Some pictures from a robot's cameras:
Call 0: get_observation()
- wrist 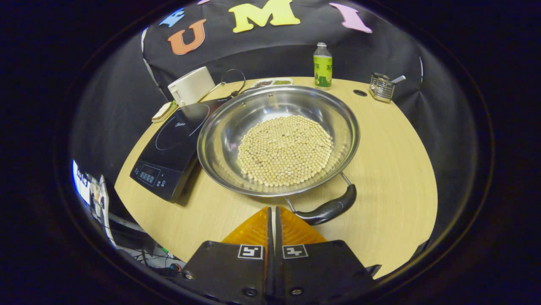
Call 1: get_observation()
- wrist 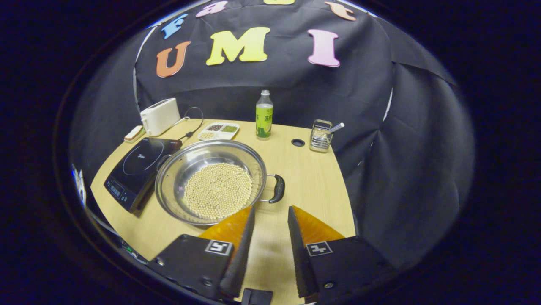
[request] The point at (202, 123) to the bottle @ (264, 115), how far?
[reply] 15.3 inches
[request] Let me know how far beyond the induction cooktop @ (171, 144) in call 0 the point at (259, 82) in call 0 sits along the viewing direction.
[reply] 9.2 inches
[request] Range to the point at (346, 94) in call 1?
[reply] 23.5 inches
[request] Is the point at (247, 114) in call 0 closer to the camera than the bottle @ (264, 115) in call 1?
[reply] Yes
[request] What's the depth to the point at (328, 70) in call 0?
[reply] 13.0 inches
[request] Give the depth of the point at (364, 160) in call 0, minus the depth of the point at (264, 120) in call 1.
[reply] -10.3 inches
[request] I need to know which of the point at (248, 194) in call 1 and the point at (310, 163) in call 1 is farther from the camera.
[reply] The point at (310, 163) in call 1
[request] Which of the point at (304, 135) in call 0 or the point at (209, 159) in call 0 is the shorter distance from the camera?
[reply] The point at (209, 159) in call 0
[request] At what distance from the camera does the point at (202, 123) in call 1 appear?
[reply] 25.3 inches
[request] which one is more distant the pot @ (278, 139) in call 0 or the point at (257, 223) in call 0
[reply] The pot @ (278, 139) in call 0
